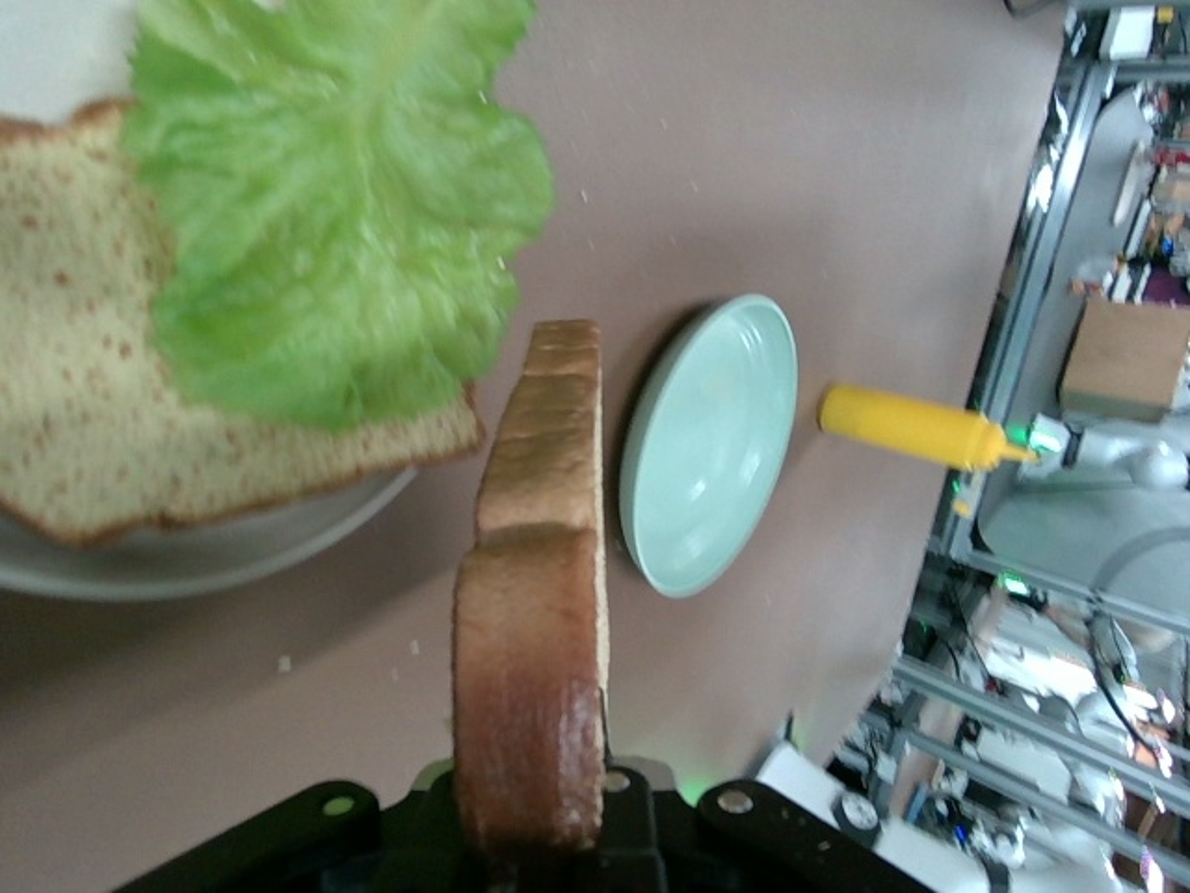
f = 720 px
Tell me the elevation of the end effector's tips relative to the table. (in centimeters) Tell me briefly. The tool tip's height over the table is 14.7 centimetres.
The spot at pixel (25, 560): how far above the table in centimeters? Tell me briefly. The spot at pixel (25, 560) is 2.0 centimetres above the table.
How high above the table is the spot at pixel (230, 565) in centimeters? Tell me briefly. The spot at pixel (230, 565) is 2.1 centimetres above the table.
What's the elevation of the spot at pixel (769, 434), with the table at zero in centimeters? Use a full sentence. Relative to the table, the height of the spot at pixel (769, 434) is 2.2 centimetres.
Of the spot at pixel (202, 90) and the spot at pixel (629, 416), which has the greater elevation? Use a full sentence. Of the spot at pixel (202, 90) and the spot at pixel (629, 416), the spot at pixel (202, 90) is higher.
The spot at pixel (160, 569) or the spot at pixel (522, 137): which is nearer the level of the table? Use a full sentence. Of the spot at pixel (160, 569) and the spot at pixel (522, 137), the spot at pixel (160, 569) is lower.
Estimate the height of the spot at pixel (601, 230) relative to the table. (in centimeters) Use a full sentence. Measured up from the table, the spot at pixel (601, 230) is at 0.0 centimetres.
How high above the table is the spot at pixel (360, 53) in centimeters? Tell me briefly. The spot at pixel (360, 53) is 2.9 centimetres above the table.
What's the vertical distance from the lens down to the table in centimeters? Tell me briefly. The lens's height over the table is 22.7 centimetres.
